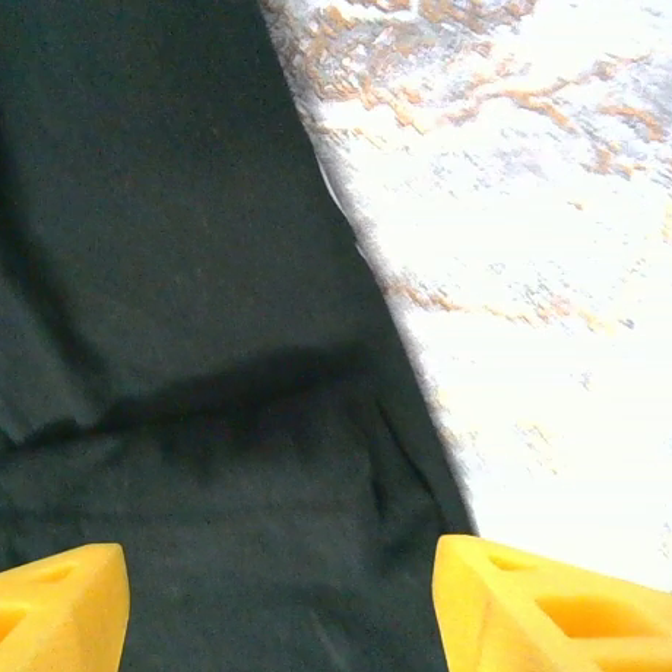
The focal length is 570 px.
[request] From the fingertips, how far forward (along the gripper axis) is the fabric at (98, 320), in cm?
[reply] 11.5
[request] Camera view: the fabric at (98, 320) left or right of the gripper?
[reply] left
